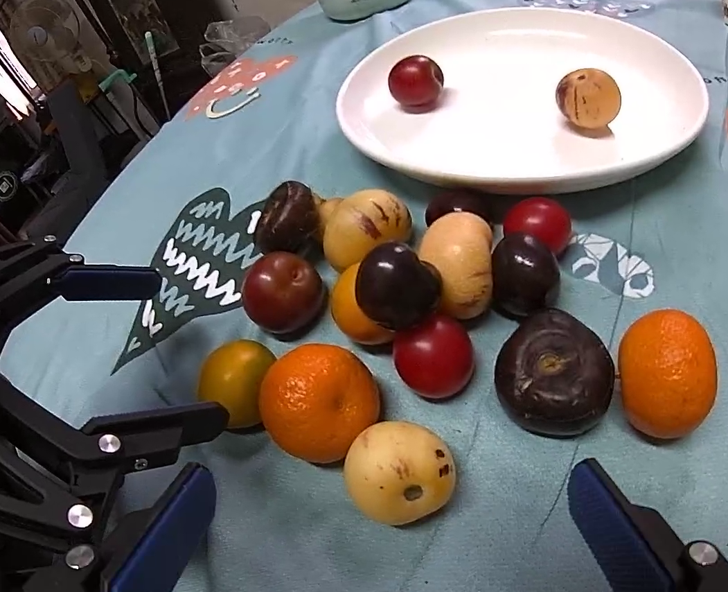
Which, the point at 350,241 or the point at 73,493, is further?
the point at 350,241

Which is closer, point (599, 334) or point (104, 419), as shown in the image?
point (104, 419)

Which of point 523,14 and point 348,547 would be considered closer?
point 348,547

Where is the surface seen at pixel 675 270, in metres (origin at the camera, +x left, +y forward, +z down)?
(-0.144, 0.161, -0.016)

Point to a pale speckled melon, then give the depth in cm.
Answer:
[399,473], 12.6 cm

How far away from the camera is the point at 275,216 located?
0.695 ft

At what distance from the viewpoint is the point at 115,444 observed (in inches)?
4.17

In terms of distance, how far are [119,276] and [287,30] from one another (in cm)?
52.2

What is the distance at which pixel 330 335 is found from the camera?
20.3 centimetres

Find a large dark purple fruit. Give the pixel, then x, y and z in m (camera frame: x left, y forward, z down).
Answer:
[555,372], at (-0.067, 0.136, 0.026)

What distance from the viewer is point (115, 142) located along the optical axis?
2.424 metres

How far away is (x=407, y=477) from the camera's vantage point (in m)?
0.126

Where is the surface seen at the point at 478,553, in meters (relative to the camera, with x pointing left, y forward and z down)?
(-0.039, 0.126, 0.090)

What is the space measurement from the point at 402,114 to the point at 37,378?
36.5cm

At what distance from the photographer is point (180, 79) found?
147.1cm

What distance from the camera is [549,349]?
0.466ft

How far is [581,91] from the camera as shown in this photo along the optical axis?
0.202 m

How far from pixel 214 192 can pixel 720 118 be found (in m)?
0.387
